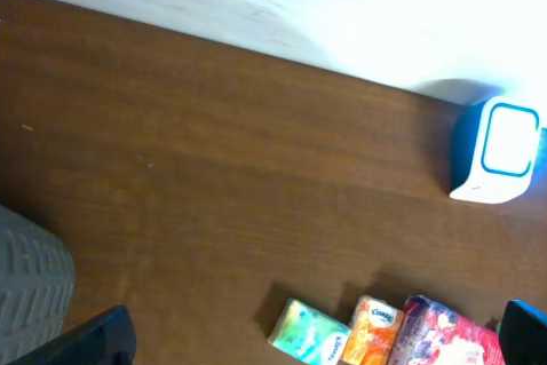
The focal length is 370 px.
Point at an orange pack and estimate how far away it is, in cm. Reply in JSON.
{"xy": [377, 318], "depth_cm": 42.2}
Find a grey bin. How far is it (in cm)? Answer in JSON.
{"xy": [13, 260], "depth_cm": 21.8}
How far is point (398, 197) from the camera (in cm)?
48.7
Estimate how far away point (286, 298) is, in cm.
42.5
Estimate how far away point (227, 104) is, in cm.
45.2
